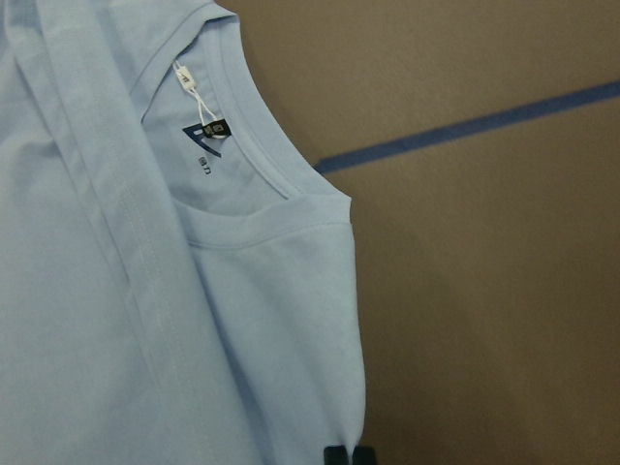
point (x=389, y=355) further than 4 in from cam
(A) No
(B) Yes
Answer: B
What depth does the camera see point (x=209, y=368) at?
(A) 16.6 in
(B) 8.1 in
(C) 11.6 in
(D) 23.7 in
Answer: B
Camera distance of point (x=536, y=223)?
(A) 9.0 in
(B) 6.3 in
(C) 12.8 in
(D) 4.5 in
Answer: A
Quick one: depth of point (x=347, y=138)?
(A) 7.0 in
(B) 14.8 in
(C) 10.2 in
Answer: C
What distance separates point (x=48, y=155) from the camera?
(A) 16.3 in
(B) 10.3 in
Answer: B
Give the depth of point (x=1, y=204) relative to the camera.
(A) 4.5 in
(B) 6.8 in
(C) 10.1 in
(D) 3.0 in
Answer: C
